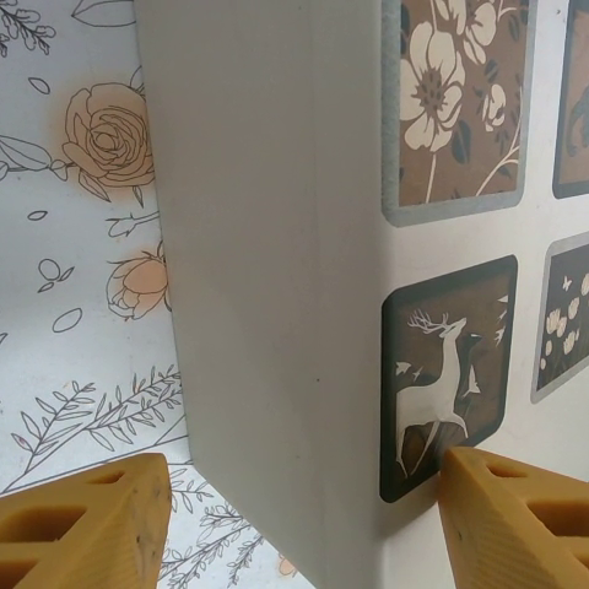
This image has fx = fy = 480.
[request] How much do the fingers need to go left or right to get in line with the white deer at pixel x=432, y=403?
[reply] About 2.2cm to the right.
